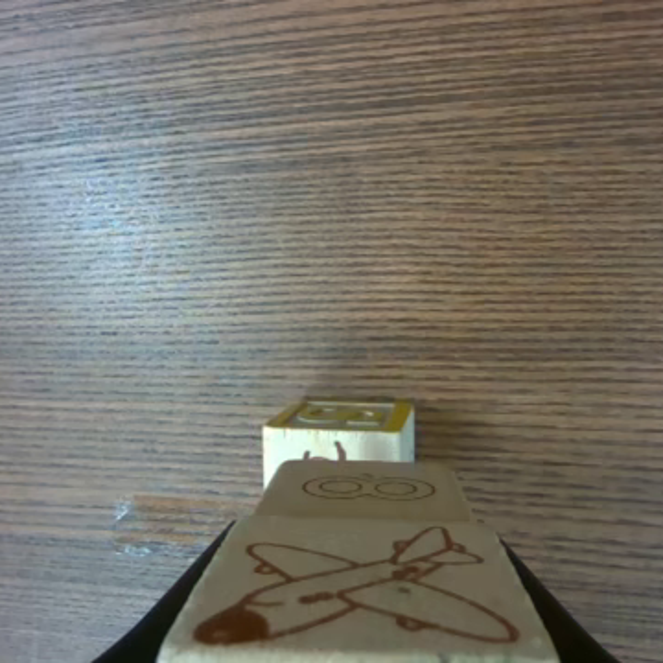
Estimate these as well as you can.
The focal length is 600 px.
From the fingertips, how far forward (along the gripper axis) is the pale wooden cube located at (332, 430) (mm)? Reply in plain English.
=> The fingertips would come level with the pale wooden cube located at (332, 430) after a forward move of 34 mm.
